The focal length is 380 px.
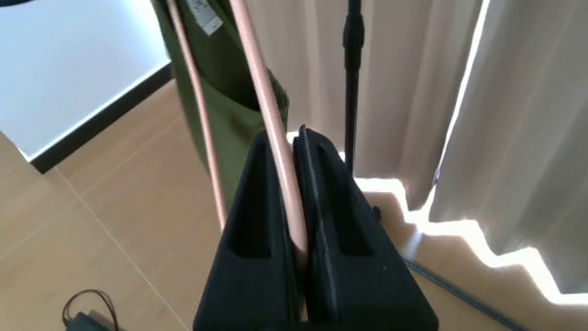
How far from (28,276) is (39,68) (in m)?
0.822

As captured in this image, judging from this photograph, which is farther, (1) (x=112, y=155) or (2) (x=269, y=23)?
(1) (x=112, y=155)

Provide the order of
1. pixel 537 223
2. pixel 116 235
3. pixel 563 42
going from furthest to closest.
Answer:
pixel 116 235
pixel 537 223
pixel 563 42

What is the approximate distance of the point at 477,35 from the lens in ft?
2.285

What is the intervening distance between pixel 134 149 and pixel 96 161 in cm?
18.7

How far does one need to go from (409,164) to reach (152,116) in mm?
1126

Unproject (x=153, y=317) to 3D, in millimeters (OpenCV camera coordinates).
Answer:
(-454, 492, 1190)

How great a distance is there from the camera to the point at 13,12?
1.259m

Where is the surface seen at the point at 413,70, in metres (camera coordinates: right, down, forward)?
(0.260, -0.209, 0.841)

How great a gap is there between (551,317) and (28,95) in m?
1.907

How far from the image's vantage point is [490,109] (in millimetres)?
803

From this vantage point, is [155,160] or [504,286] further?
[155,160]

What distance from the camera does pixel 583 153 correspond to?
0.765 metres

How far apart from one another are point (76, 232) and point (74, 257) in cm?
10.7

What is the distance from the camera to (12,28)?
1.285m

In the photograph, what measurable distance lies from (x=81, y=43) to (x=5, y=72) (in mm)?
314

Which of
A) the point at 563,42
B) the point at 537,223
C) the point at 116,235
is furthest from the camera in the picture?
the point at 116,235

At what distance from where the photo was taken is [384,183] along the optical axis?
1242mm

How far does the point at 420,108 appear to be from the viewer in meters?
0.926

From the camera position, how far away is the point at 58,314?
1.250 m

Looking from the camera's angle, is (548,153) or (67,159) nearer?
(548,153)

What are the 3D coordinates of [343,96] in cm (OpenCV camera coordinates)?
(13.8, -19.6, 108.2)

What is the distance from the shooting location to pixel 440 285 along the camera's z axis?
1.058 m
